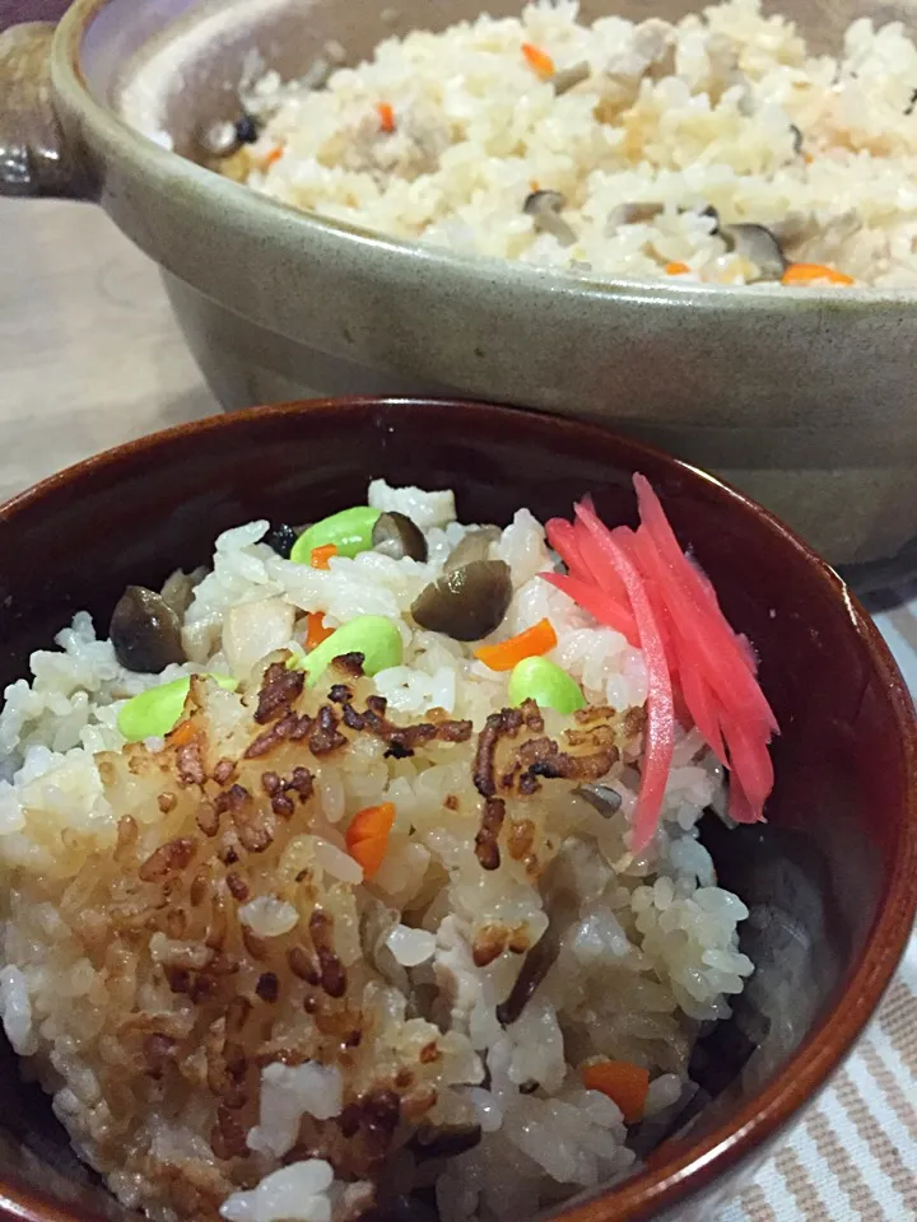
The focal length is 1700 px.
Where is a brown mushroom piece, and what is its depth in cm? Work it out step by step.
Pixel: (545, 943)
Endpoints: (508, 1026), (566, 854)
Span in the image = √((566 − 508)² + (1026 − 854)²) = 182 px
Actual span ≈ 2.1 cm
Distance = focal length × actual span / span in the image = 1700 × 2.1 / 182 = 19.6 cm
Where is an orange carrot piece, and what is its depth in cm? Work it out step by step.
Pixel: (518, 647)
Endpoints: (479, 661), (555, 633)
Span in the image = √((555 − 479)² + (661 − 633)²) = 81 px
Actual span ≈ 1.1 cm
Distance = focal length × actual span / span in the image = 1700 × 1.1 / 81 = 23.1 cm
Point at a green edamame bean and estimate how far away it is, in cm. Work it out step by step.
Pixel: (161, 708)
Endpoints: (120, 730), (227, 675)
Span in the image = √((227 − 120)² + (730 − 675)²) = 120 px
Actual span ≈ 1.5 cm
Distance = focal length × actual span / span in the image = 1700 × 1.5 / 120 = 21.2 cm
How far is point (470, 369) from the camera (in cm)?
24.7
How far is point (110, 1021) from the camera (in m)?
0.193
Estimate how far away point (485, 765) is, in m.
0.198
